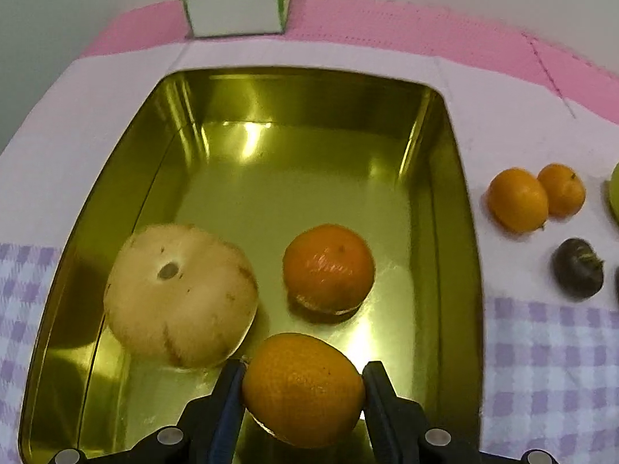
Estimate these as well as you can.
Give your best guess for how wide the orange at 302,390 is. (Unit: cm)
Something like 3.7 cm.
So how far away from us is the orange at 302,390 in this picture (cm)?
It's 9.6 cm away.
